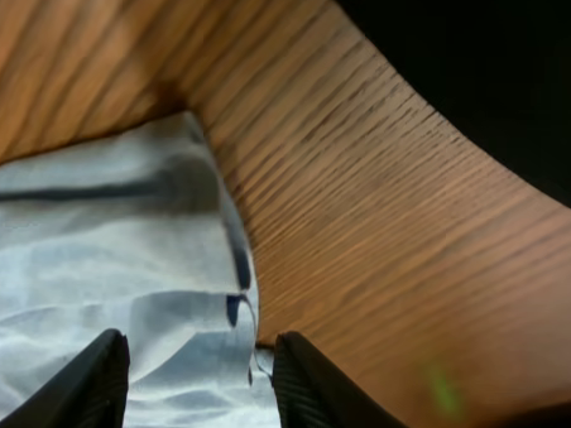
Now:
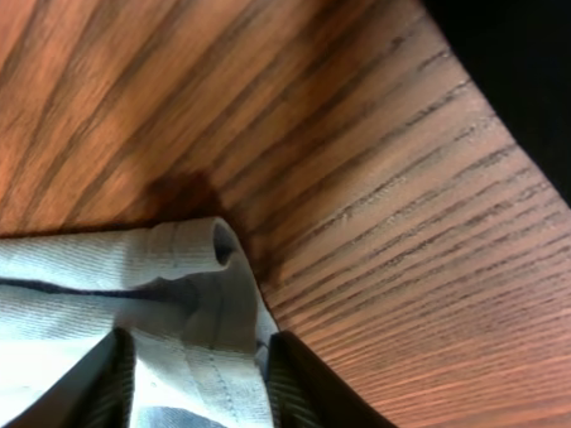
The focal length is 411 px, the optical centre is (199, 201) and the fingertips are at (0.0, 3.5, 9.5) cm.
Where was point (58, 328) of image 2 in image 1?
[72, 226]
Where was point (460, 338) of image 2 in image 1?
[362, 196]
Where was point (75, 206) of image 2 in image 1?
[81, 120]
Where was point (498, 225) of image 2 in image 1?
[367, 98]
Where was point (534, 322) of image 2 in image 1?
[405, 173]
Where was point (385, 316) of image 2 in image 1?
[310, 185]
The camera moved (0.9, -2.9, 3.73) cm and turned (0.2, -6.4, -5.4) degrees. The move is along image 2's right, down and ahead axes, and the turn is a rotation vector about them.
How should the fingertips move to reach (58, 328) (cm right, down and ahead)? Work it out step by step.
Match in image 1: (72, 226)
Lens distortion: small
With the camera's turn undone = (72, 226) rotated by (-0.2, 6.4, 5.4) degrees = (119, 217)
Disparity in y = 217 − 328 = -111 px
Pixels from centre = 217 − 201 = 16 px
Depth = (focal length × move down − pixels from centre × move ahead) / disparity = (411 × (-2.9) − 16 × 3.73) / (-111) = (-1191.9 − 59.68) / (-111) = -1251.58 / (-111) = 11.3 cm
Right of the camera = (x − centre x) × depth / focal length = (58 − 199) × 11.3 / 411 = -3.9 cm
Down from the camera = (y − centre y) × depth / focal length = (328 − 201) × 11.3 / 411 = 3.5 cm
Offset = (right, down, depth) − fingertips = (-3.9, 3.5, 11.3) − (0.0, 3.5, 9.5) = (-3.9, 0.0, 1.8) cm
Between the fingers? no
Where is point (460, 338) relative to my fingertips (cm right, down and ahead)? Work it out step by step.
Match in image 1: (362, 196)
Lens distortion: small
With the camera's turn undone = (362, 196) rotated by (-0.2, 6.4, 5.4) degrees = (417, 216)
Disparity in y = 216 − 338 = -122 px
Pixels from centre = 216 − 201 = 15 px
Depth = (focal length × move down − pixels from centre × move ahead) / disparity = (411 × (-2.9) − 15 × 3.73) / (-122) = (-1191.9 − 55.95) / (-122) = -1247.85 / (-122) = 10.2 cm
Right of the camera ≈ 6.6 cm
Down from the camera ≈ 3.5 cm
Offset = (right, down, depth) − fingertips = (6.6, 3.5, 10.2) − (0.0, 3.5, 9.5) = (6.6, 0.0, 0.7) cm
Between the fingers? no
